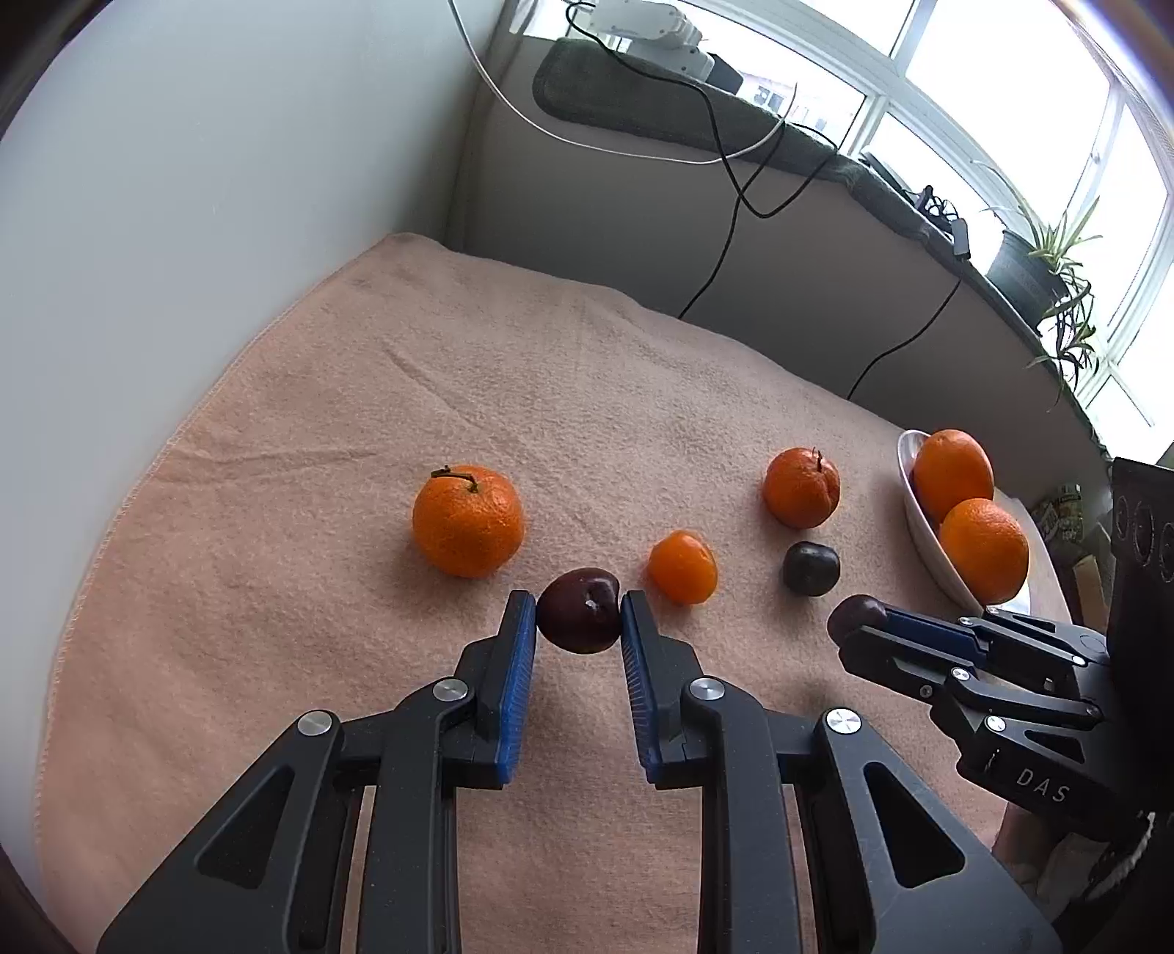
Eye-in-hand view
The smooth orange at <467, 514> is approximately 36 mm in width.
